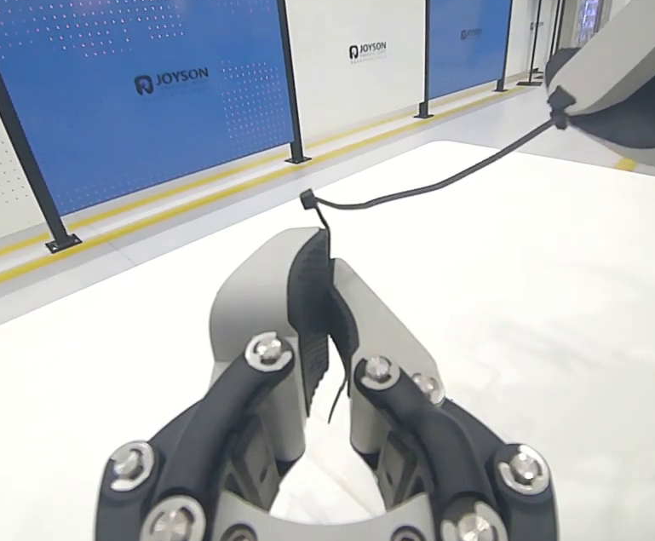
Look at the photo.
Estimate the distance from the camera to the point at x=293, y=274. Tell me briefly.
Estimated at 110 millimeters.
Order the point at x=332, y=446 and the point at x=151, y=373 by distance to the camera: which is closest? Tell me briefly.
The nearer one is the point at x=332, y=446.
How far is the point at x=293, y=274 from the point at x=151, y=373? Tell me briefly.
It's about 247 millimeters.
